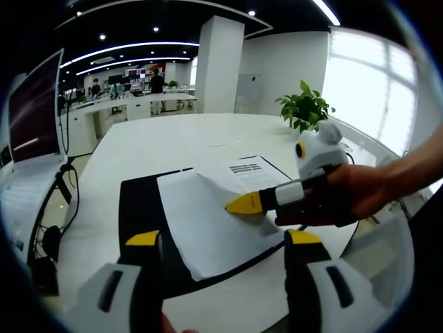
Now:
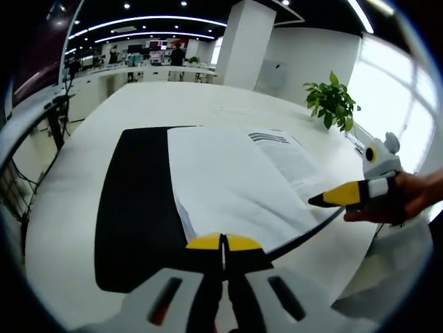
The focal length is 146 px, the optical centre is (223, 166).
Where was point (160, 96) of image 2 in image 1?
[145, 139]
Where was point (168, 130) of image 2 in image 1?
[157, 178]
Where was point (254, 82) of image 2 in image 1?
[233, 99]
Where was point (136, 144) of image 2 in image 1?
[135, 195]
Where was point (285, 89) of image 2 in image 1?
[264, 99]
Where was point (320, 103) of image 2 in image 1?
[294, 115]
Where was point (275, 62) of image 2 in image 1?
[251, 75]
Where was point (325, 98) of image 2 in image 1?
[297, 110]
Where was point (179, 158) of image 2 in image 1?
[170, 204]
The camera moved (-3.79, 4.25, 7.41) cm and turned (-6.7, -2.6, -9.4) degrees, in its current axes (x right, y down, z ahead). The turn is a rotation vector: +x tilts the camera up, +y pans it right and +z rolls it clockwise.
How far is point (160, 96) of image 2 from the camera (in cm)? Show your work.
In image 1: (145, 139)
Lens distortion: too large to triangulate
Depth by eye: about 51.2 cm
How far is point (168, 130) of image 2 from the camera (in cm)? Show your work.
In image 1: (157, 178)
Lens distortion: too large to triangulate
Depth by eye: about 30.6 cm
